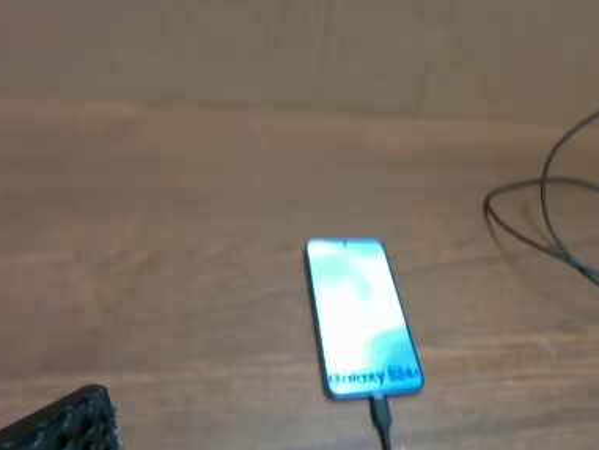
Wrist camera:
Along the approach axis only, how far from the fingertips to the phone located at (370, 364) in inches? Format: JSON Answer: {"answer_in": 9.2}
